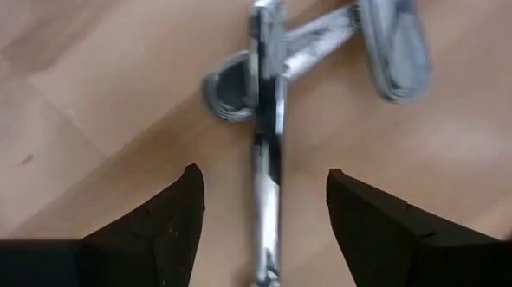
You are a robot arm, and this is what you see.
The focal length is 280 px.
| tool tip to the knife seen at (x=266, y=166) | 0.5 inches |
